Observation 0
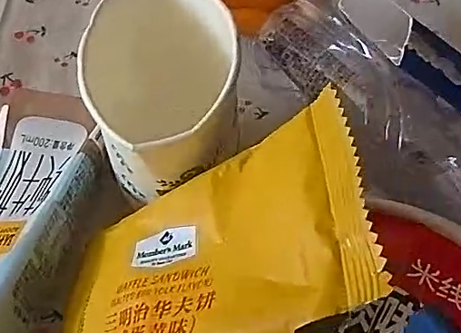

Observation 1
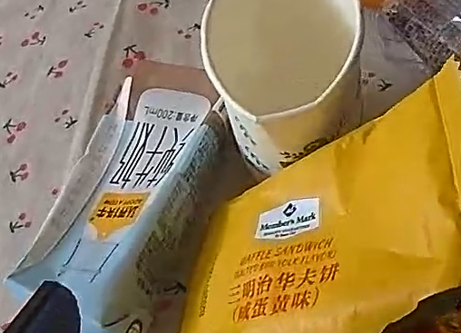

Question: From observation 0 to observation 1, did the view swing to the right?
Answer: No.

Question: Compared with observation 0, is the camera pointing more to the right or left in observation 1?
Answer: Left.

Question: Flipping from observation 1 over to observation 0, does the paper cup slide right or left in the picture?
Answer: Left.

